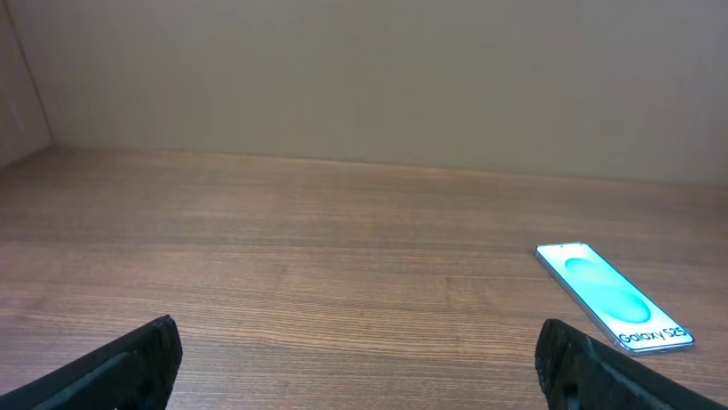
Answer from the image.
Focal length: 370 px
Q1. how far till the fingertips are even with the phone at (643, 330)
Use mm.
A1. 169 mm.

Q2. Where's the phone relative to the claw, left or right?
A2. Right.

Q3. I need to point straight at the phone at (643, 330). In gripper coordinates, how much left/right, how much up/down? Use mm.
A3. Right 245 mm, then down 167 mm.

